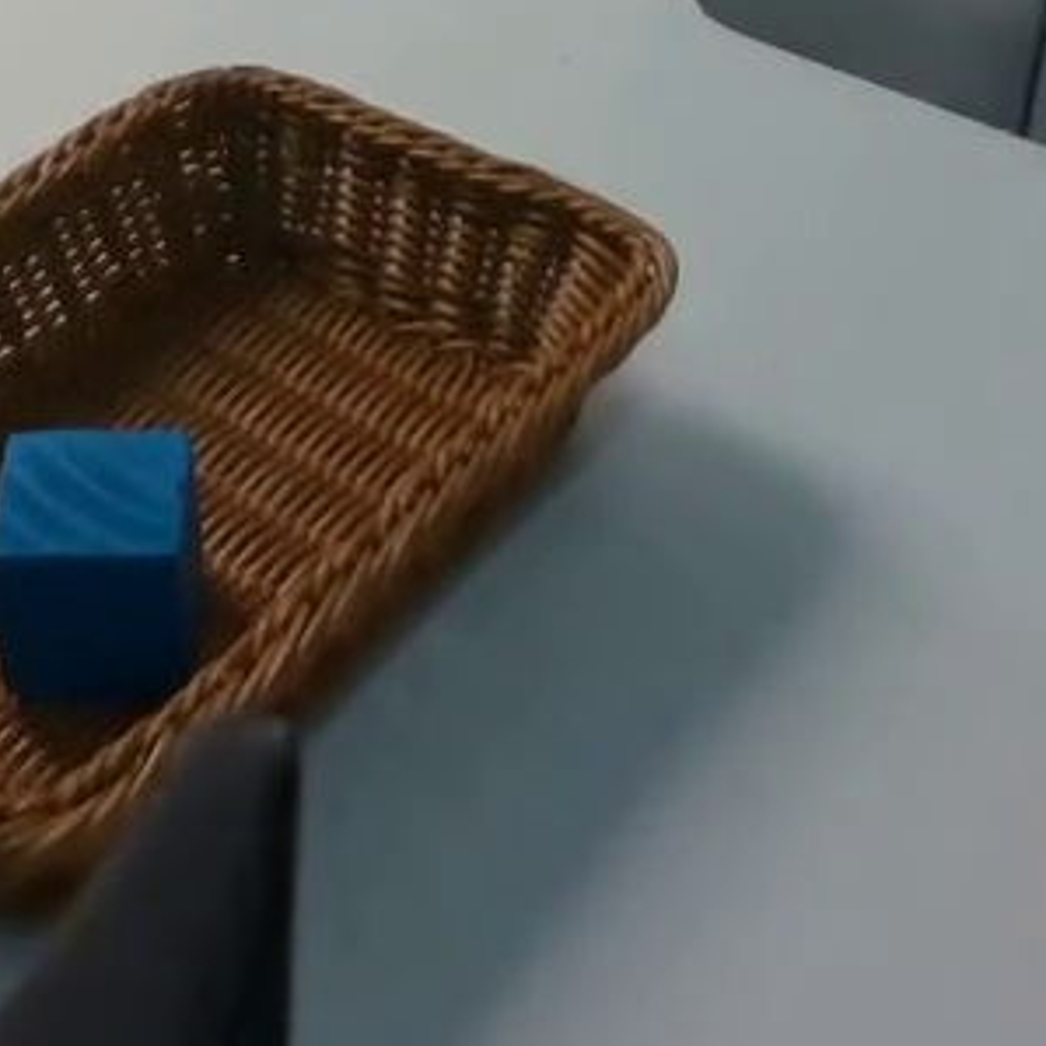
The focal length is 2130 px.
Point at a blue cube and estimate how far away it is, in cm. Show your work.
Pixel: (92, 526)
Edges: (94, 432), (94, 704)
Apparent size = 704 - 432 = 272 px
Physical size: about 7.1 cm
Distance from the camera = focal length * physical size / apparent size = 2130 * 7.1 / 272 = 55.6 cm
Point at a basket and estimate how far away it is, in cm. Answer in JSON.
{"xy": [379, 309], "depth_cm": 70.0}
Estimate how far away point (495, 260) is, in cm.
67.3
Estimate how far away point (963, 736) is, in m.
0.572
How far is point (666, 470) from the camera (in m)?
0.656
